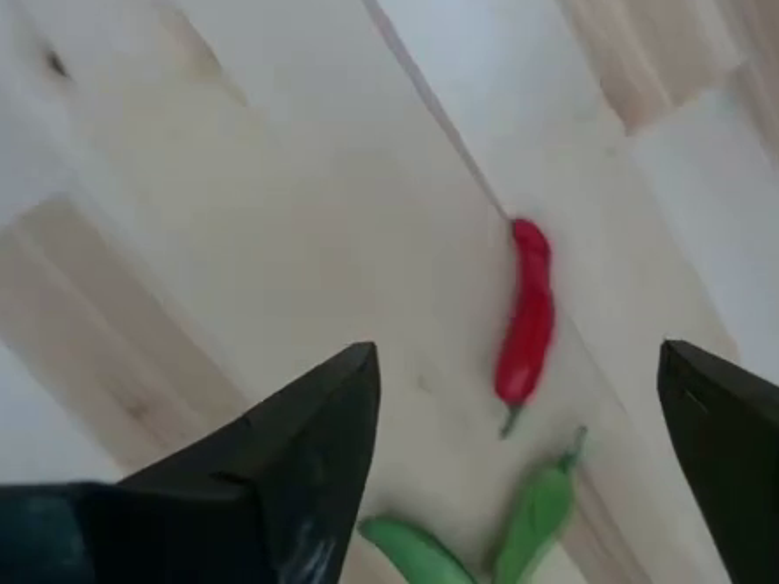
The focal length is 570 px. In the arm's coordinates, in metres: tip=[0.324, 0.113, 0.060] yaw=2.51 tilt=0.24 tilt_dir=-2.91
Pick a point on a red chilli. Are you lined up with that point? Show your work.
Red chilli: pixel (523, 320)
Where the gripper would land: (469, 295)
Error right in the picture ≈ 0.016 m
Error up in the picture ≈ -0.006 m
Picture right, in the arm's axes = (cos(yaw), sin(yaw)) = (cos(2.51), sin(2.51)) = (-0.807, 0.590)
Picture up, in the arm's axes = (-sin(yaw), cos(yaw)) = (-0.590, -0.807)
Move = error right × picture right + error up × picture up = 0.016 × (-0.807, 0.590) + (-0.006) × (-0.590, -0.807) = (-0.009, 0.014) m
Goal = tip + move = (0.324, 0.113) + (-0.009, 0.014) = (0.315, 0.127) m
Length of the move = √((-0.009)² + 0.014²) = 0.017 m
Lined up (within 0.02 m)? 0.017 < 0.02, so yes
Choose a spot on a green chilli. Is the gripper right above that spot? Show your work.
Green chilli: pixel (539, 512)
Where the gripper would land: (469, 295)
Error right in the picture ≈ 0.022 m
Error up in the picture ≈ -0.071 m
Picture right, in the arm's axes = (cos(yaw), sin(yaw)) = (cos(2.51), sin(2.51)) = (-0.807, 0.590)
Picture up, in the arm's axes = (-sin(yaw), cos(yaw)) = (-0.590, -0.807)
Move = error right × picture right + error up × picture up = 0.022 × (-0.807, 0.590) + (-0.071) × (-0.590, -0.807) = (0.024, 0.070) m
Goal = tip + move = (0.324, 0.113) + (0.024, 0.070) = (0.348, 0.183) m
Length of the move = √(0.024² + 0.070²) = 0.074 m
Lined up (within 0.02 m)? 0.074 ≥ 0.02, so no
